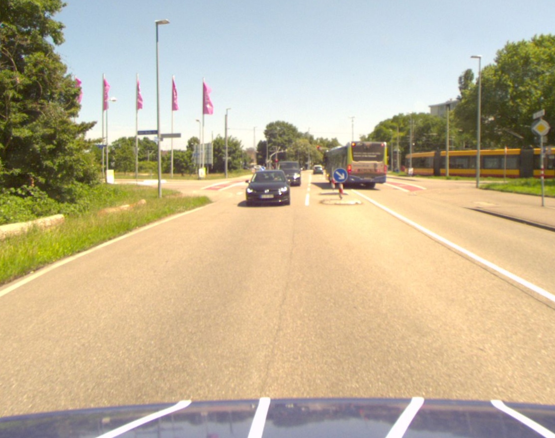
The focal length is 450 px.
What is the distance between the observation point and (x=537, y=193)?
837 inches

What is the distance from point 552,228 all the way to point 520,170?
39.4 metres

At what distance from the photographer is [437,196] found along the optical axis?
79.5ft

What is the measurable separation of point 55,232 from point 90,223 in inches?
62.5

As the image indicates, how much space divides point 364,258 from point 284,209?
936 cm

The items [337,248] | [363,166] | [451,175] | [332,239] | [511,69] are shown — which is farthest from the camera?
[511,69]

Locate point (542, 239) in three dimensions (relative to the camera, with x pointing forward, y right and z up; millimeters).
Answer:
(10817, 6149, -434)

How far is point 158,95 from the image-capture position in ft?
65.7

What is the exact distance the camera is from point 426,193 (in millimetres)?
26577

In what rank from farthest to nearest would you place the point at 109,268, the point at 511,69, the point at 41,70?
1. the point at 511,69
2. the point at 41,70
3. the point at 109,268

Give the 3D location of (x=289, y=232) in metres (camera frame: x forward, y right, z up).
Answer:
(11.42, 0.28, -0.32)

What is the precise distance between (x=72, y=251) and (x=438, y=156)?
53.9 metres

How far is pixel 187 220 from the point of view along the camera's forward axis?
14299mm

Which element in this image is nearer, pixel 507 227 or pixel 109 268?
pixel 109 268

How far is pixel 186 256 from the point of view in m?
8.80

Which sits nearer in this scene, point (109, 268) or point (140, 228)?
point (109, 268)

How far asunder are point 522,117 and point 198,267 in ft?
249

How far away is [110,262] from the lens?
26.8ft

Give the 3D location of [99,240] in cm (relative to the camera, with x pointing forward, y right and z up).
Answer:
(981, -390, -44)

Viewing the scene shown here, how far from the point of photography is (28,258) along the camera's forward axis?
7.90m

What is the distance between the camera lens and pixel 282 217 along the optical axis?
48.4ft

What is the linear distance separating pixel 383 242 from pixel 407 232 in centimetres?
149

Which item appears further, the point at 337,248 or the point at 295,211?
the point at 295,211
